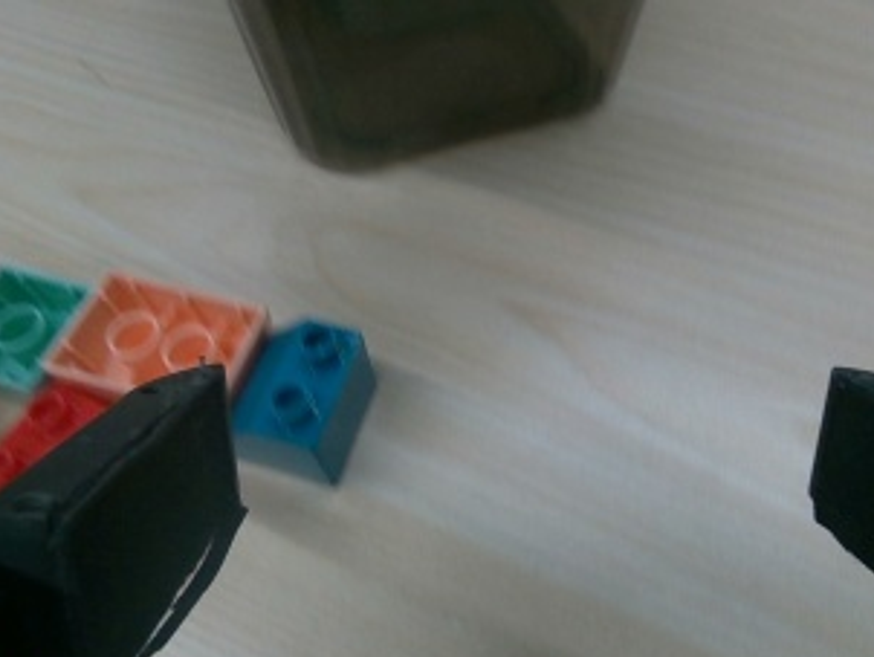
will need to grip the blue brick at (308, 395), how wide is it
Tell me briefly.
Probably around 31 millimeters.
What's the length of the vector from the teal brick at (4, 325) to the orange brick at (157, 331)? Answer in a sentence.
I'd say 42 millimeters.
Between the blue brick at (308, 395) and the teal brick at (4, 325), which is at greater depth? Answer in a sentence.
The teal brick sits farther back.
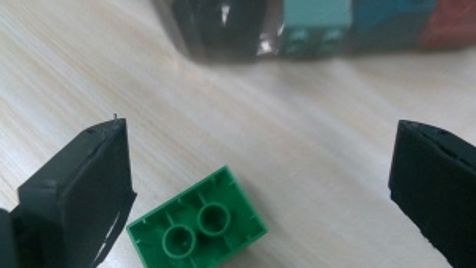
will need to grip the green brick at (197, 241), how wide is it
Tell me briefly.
Probably around 32 millimeters.
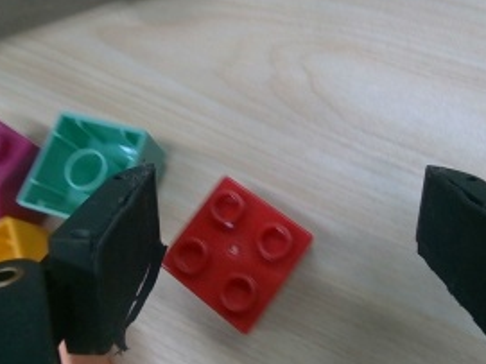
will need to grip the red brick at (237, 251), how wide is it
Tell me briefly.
Probably around 32 millimeters.
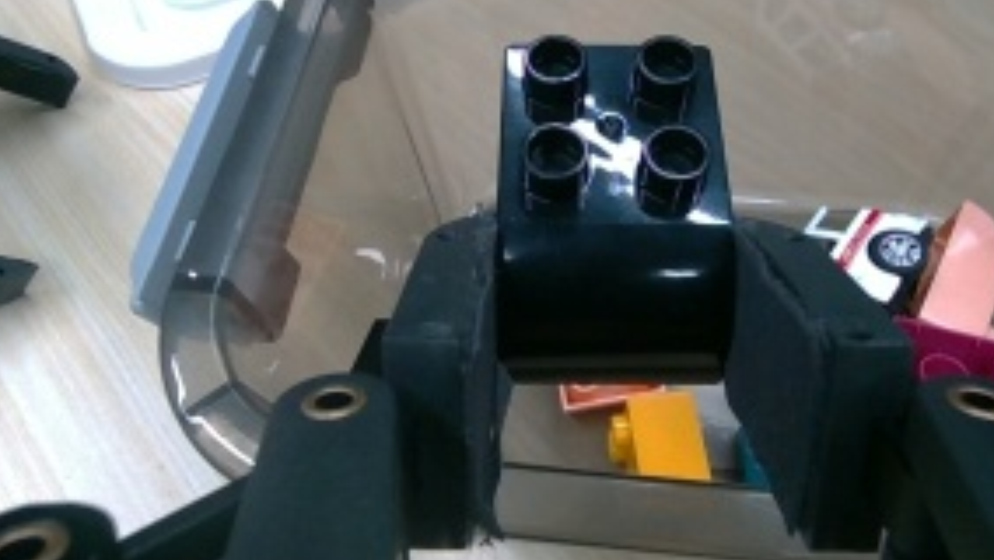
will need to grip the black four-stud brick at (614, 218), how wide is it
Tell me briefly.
Probably around 32 millimeters.
